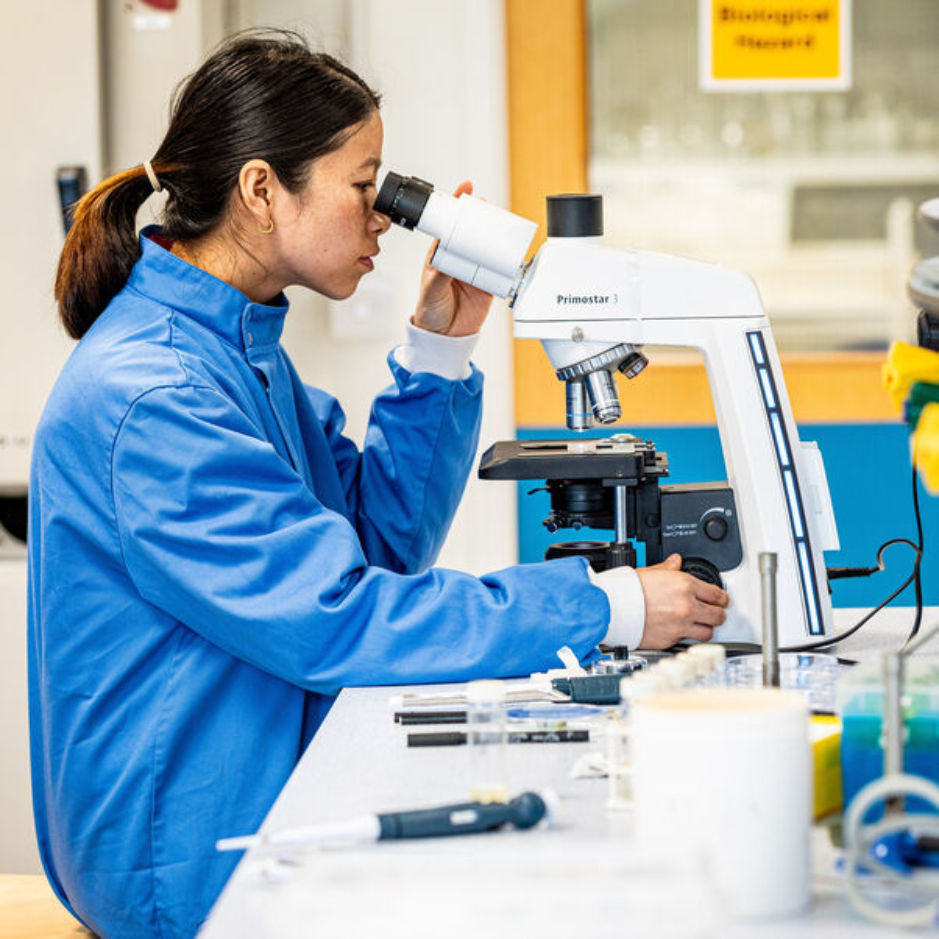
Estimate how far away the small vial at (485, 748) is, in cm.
187.7
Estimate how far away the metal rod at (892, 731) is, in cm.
174.6
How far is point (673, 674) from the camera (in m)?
1.809
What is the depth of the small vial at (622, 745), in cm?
183.8
